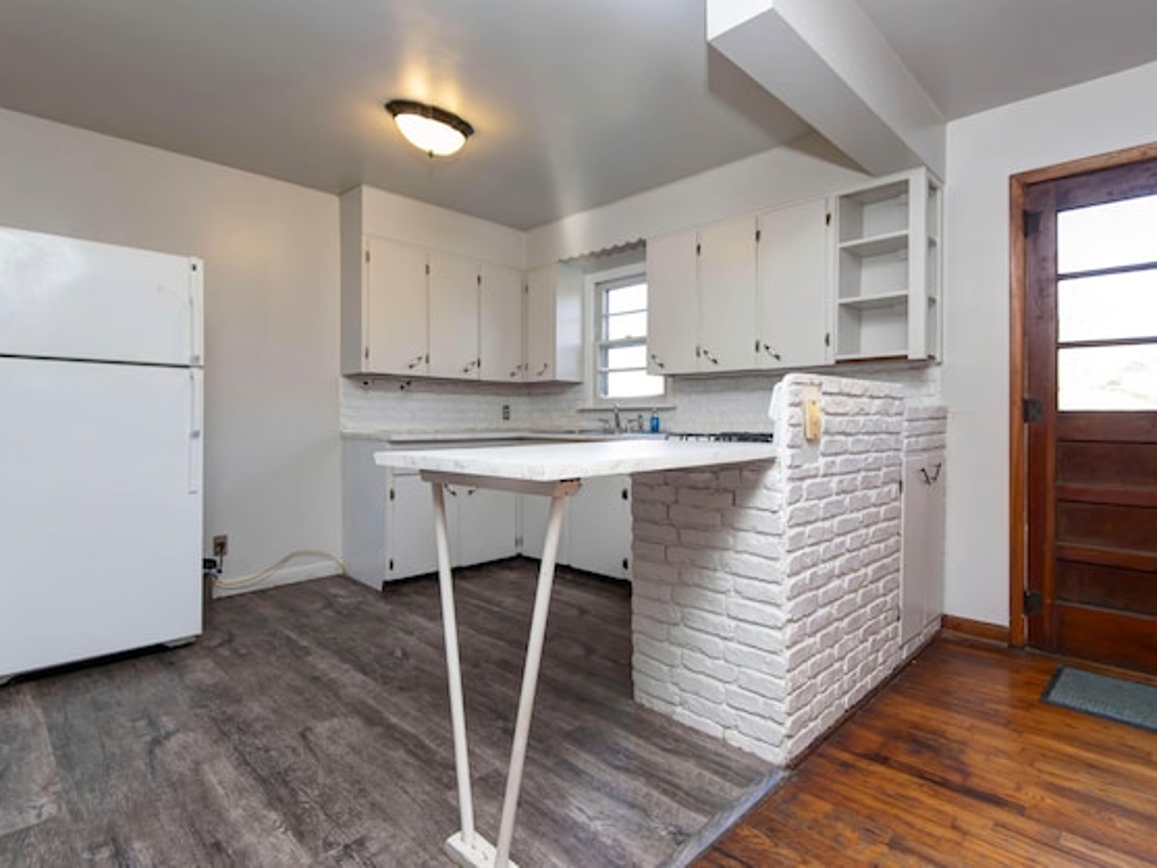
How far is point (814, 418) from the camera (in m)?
1.961
